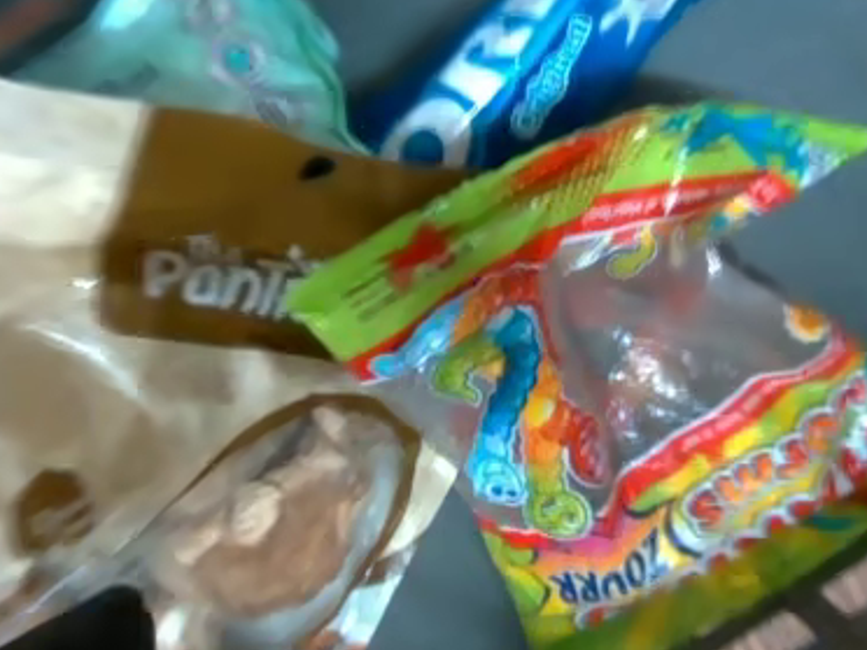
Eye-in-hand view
Query: If the camera image were mistakenly flipped horizontally, would the mint pack at <220, 24> appear to the left or right of the gripper?
Result: right
Query: If the mint pack at <220, 24> got shoved away from the gummy pack at <674, 434>, would it move to the right from the camera's view?
Result: no
Query: If the gummy pack at <674, 434> is to end up where the Oreo pack at <534, 59> is now, must it go right or left in the camera view?
Result: left
Query: Nudging the brown bag at <24, 338> so it sits further from the image's vertical centre line means moving it which way, left or right?
Result: left
